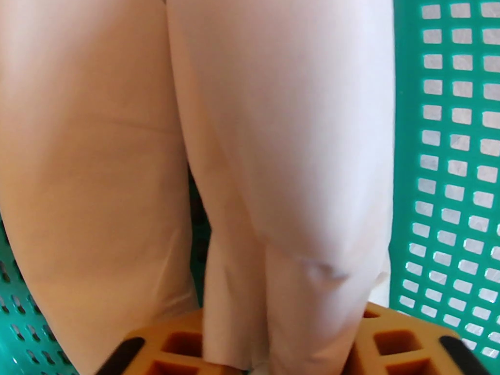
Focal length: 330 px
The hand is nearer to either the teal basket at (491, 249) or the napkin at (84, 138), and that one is the napkin.
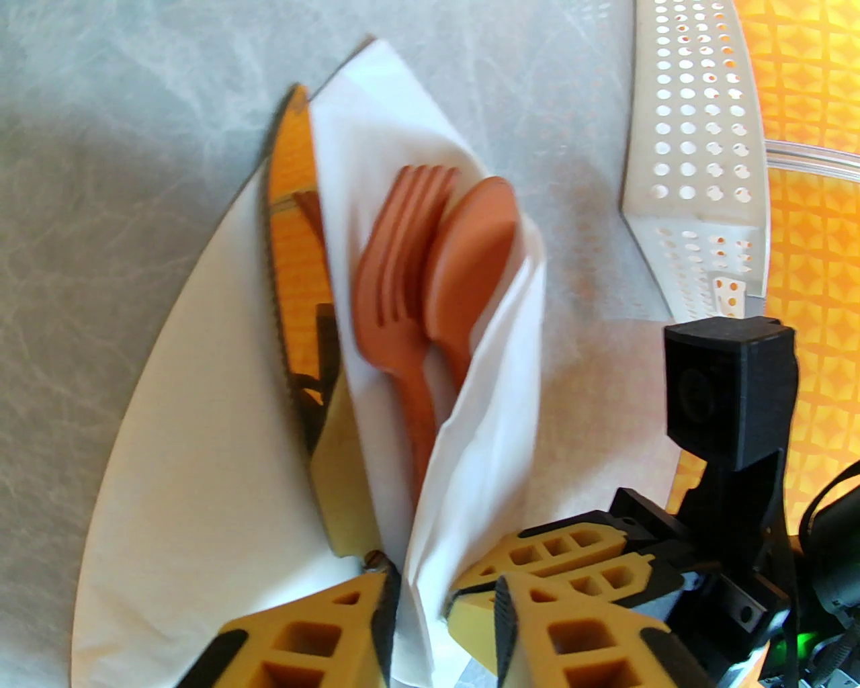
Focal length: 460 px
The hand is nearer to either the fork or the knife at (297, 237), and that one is the fork.
